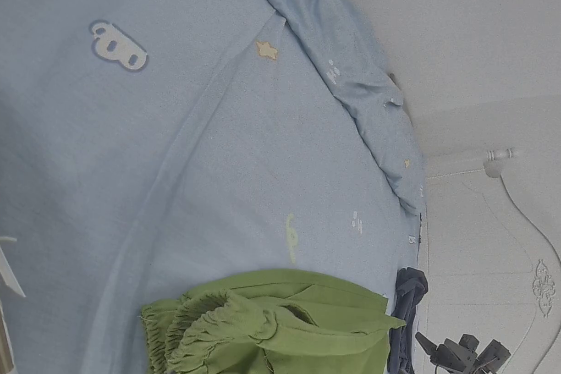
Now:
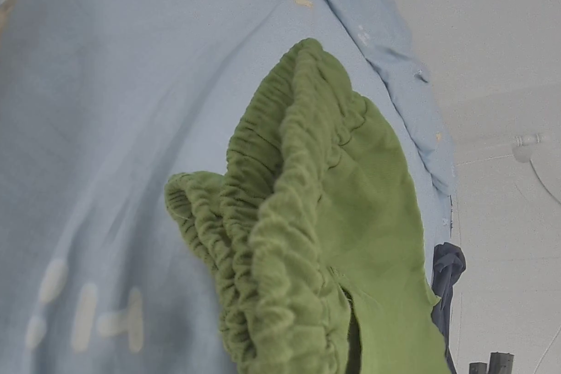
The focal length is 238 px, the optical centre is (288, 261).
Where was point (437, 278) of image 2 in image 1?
[399, 302]
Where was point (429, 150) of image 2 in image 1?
[397, 176]
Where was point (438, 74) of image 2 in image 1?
[414, 85]
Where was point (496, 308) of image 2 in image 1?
[461, 320]
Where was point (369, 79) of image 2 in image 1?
[336, 122]
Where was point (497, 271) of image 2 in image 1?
[463, 284]
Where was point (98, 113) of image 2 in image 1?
[71, 286]
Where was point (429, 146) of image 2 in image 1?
[396, 174]
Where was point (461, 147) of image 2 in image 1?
[433, 160]
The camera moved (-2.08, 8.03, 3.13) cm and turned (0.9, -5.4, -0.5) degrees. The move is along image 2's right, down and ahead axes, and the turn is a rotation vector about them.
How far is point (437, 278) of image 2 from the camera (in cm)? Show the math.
Match in image 1: (399, 302)
Lens distortion: too large to triangulate
Estimated depth ≈ 55.9 cm
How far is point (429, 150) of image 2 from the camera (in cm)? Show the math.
Match in image 1: (397, 176)
Lens distortion: too large to triangulate
Estimated depth ≈ 56.0 cm
